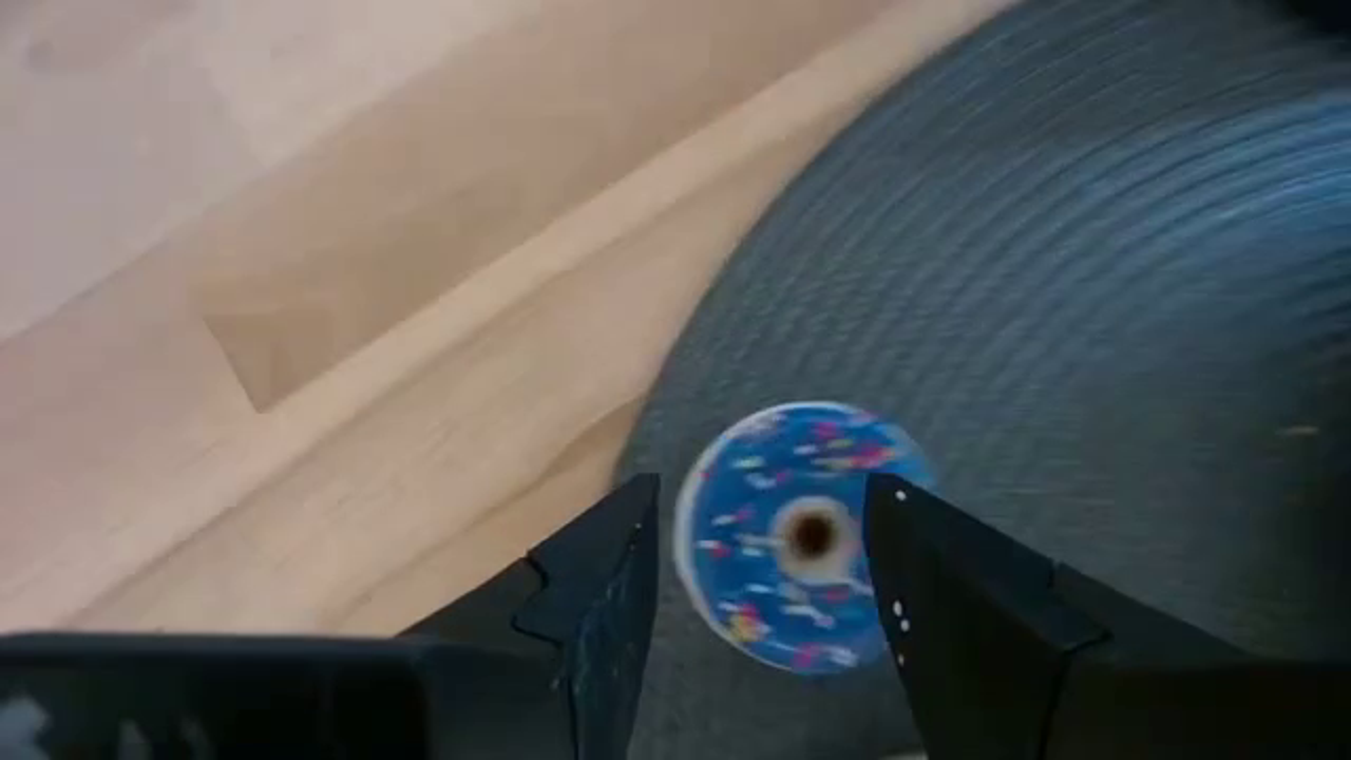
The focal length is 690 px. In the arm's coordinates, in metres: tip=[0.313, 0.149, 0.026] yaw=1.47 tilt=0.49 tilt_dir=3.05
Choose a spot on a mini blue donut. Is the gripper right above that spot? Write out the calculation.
Mini blue donut: pixel (803, 539)
Spot straight below the gripper: (739, 504)
Gap right in the image: about 0.012 m
Gap up in the image: about -0.006 m
Image right, in the arm's axes = (cos(yaw), sin(yaw)) = (cos(1.47), sin(1.47)) = (0.101, 0.995)
Image up, in the arm's axes = (-sin(yaw), cos(yaw)) = (-0.995, 0.101)
Move = gap right * image right + gap up * image up = 0.012 * (0.101, 0.995) + (-0.006) * (-0.995, 0.101) = (0.007, 0.011) m
New position = tip + move = (0.313, 0.149) + (0.007, 0.011) = (0.320, 0.160) m
Distance to move = sqrt(0.007^2 + 0.011^2) = 0.013 m
Lined up (within 0.02 m)? 0.013 < 0.02, so yes
